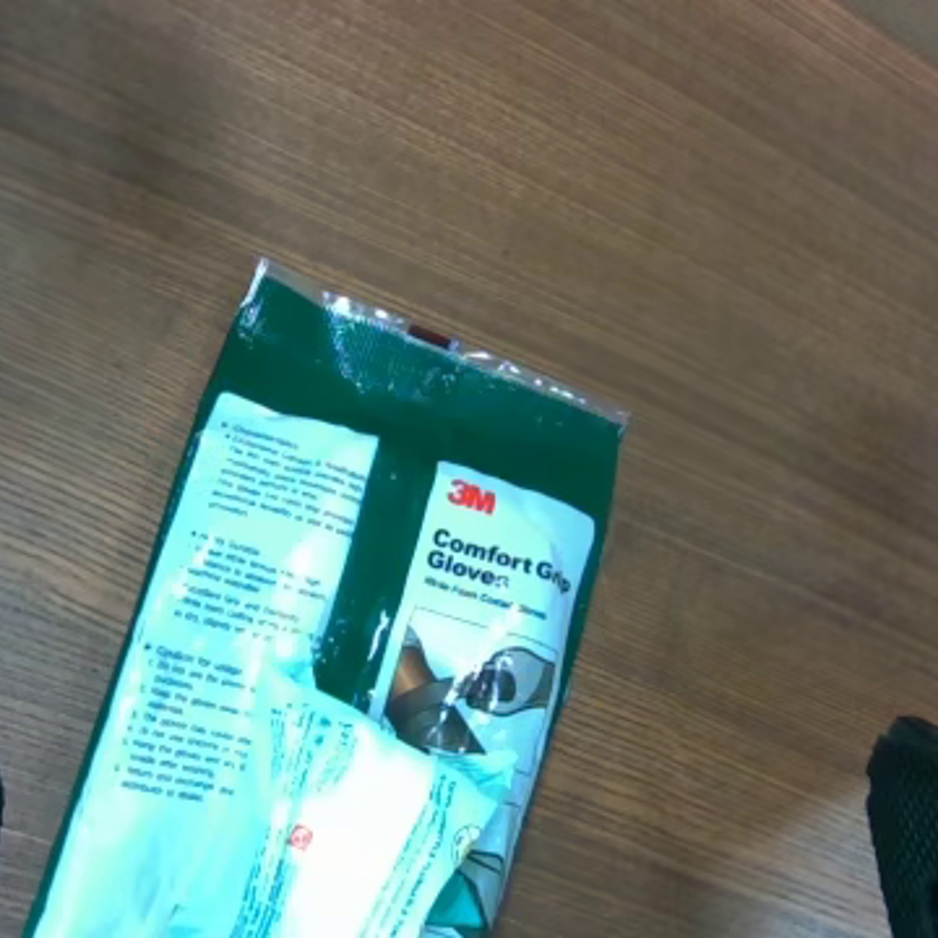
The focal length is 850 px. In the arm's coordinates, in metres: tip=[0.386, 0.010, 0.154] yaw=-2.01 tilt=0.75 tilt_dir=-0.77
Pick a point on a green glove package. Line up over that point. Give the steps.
Green glove package: at (337, 691)
Spot straight below the gripper: (284, 718)
Gap right in the image ≈ 0.014 m
Gap up in the image ≈ 0.007 m
Image right, in the arm's axes = (cos(yaw), sin(yaw)) = (cos(-2.01), sin(-2.01)) = (-0.425, -0.905)
Image up, in the arm's axes = (-sin(yaw), cos(yaw)) = (0.905, -0.425)
Move = gap right * image right + gap up * image up = 0.014 * (-0.425, -0.905) + 0.007 * (0.905, -0.425) = (0.000, -0.016) m
Target = tip + move = (0.386, 0.010) + (0.000, -0.016) = (0.386, -0.006) m
Distance to move = sqrt(0.000^2 + (-0.016)^2) = 0.016 m
Lined up before the move (within 0.02 m)? 0.016 < 0.02, so yes
